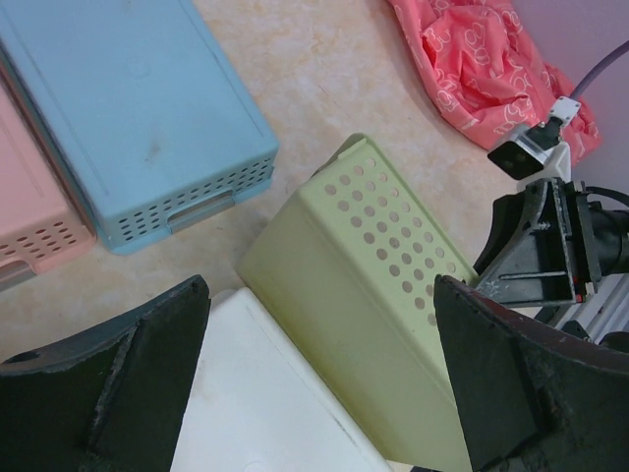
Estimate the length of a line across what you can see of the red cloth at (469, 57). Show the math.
Actual size ≈ 19.3 cm
Endpoints: (426, 90), (519, 20)
Size in pixels = √((519 − 426)² + (90 − 20)²) = 116 px
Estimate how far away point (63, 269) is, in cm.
38.6
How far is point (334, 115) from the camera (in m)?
0.559
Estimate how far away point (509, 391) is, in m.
0.088
